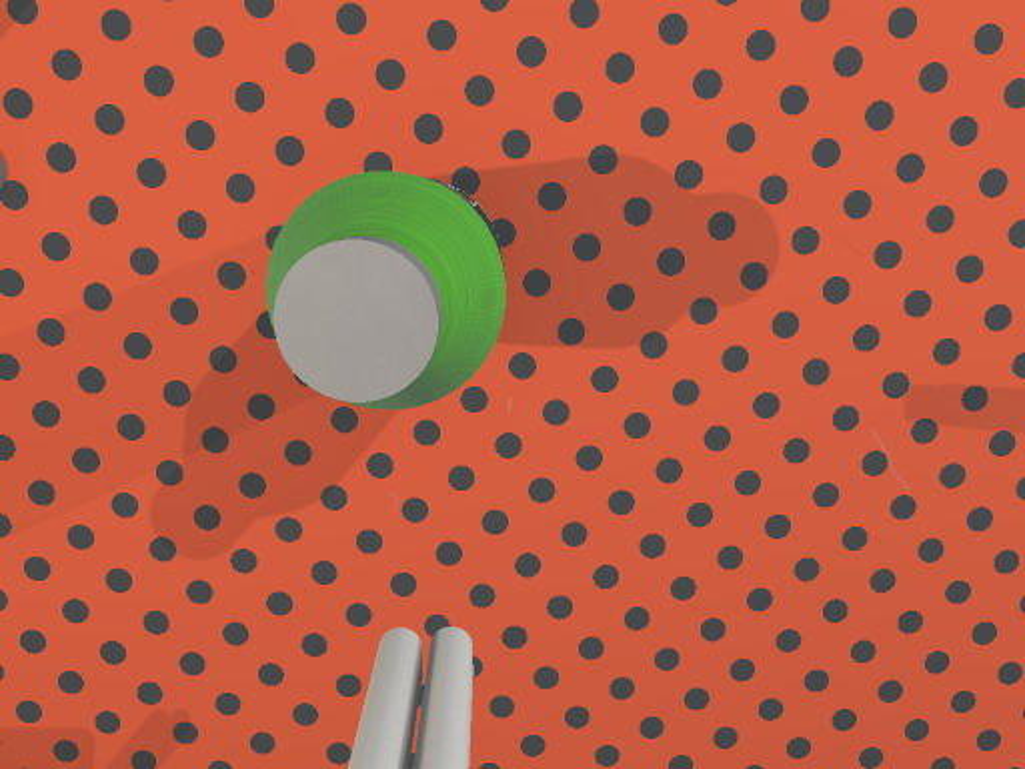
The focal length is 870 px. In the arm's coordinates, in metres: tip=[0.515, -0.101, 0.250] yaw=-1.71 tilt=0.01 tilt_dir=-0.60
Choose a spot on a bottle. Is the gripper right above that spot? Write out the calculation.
Bottle: at (379, 295)
Where the gripper would land: (468, 366)
Error right in the image: about -0.011 m
Error up in the image: about 0.043 m
Image right, in the arm's axes = (cos(yaw), sin(yaw)) = (cos(-1.71), sin(-1.71)) = (-0.139, -0.990)
Image up, in the arm's axes = (-sin(yaw), cos(yaw)) = (0.990, -0.139)
Move = error right * image right + error up * image up = -0.011 * (-0.139, -0.990) + 0.043 * (0.990, -0.139) = (0.044, 0.005) m
Goal = tip + move = (0.515, -0.101) + (0.044, 0.005) = (0.559, -0.096) m
Distance to move = sqrt(0.044^2 + 0.005^2) = 0.044 m
Lined up (within 0.02 m)? 0.044 >= 0.02, so no
